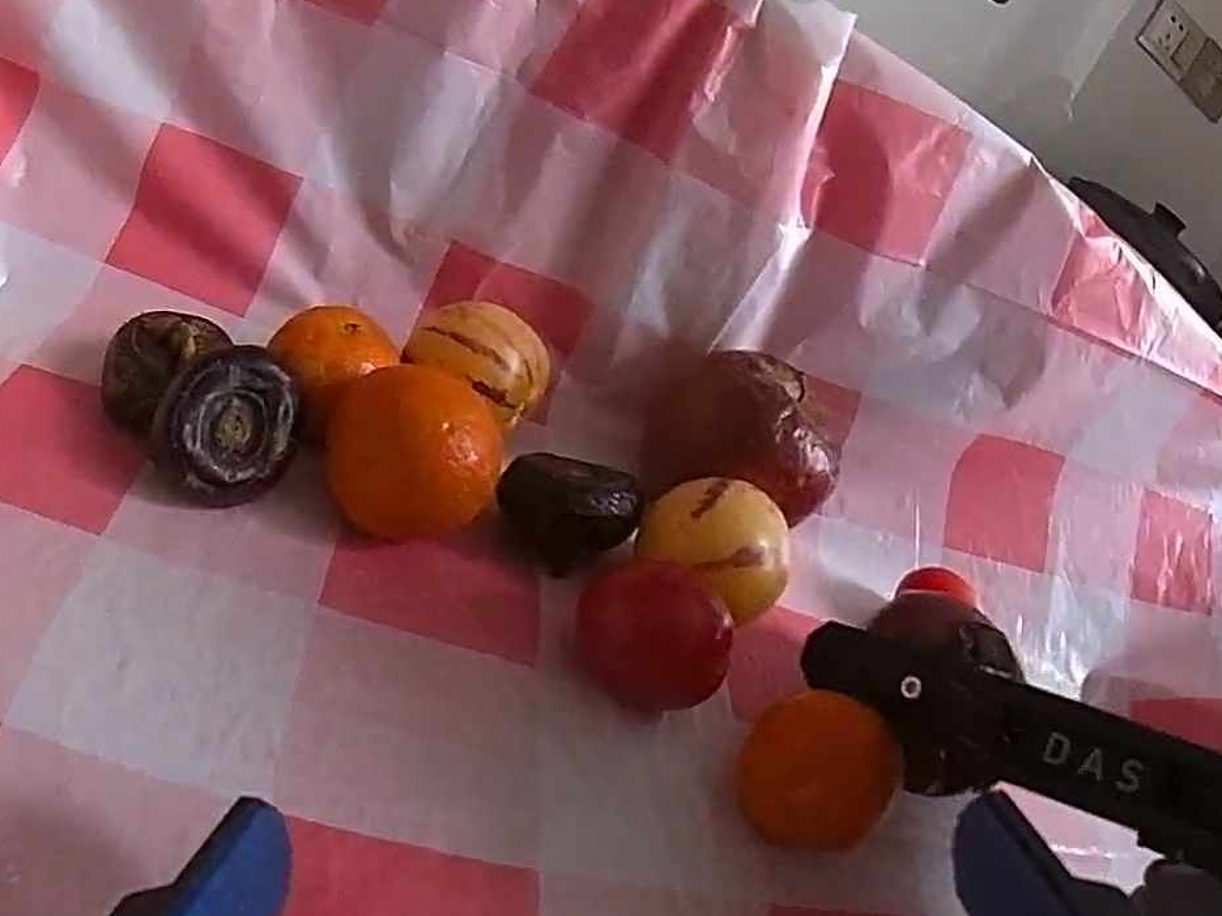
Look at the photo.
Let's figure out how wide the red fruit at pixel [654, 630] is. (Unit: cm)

3.8

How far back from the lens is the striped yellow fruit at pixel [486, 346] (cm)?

22.5

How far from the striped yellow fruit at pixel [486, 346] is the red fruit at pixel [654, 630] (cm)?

9.9

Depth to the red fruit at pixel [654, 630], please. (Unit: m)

0.190

